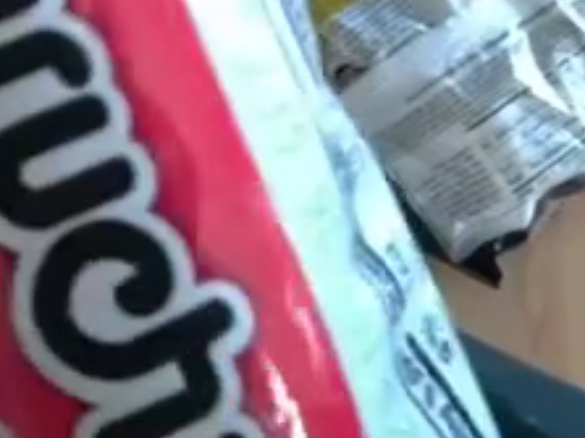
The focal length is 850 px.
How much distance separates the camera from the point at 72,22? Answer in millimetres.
49 mm
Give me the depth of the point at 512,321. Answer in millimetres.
294 mm
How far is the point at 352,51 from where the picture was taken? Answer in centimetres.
27.2 cm
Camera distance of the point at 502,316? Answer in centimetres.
29.4 cm
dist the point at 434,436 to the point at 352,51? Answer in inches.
8.7 in
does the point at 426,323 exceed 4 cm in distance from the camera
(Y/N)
Y
